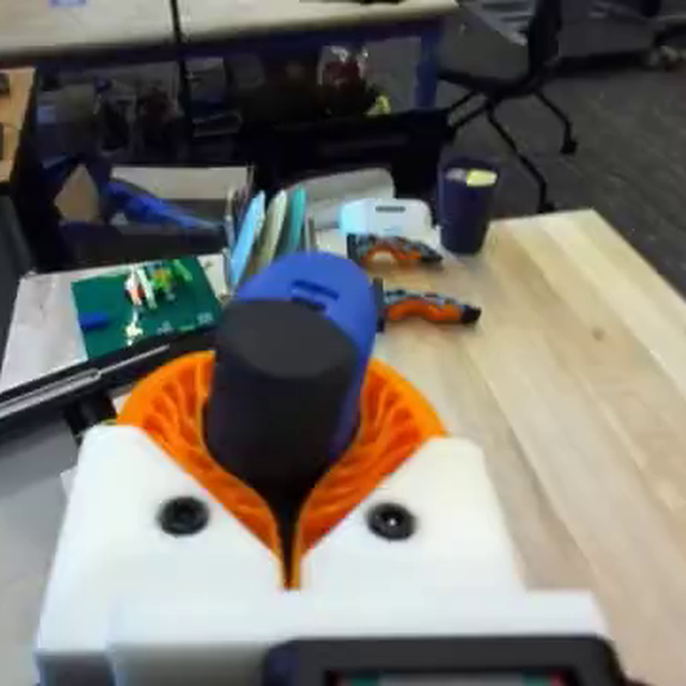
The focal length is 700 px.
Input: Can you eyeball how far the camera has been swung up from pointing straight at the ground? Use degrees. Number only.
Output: 49
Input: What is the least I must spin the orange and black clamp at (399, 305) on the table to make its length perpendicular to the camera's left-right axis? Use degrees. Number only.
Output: 89
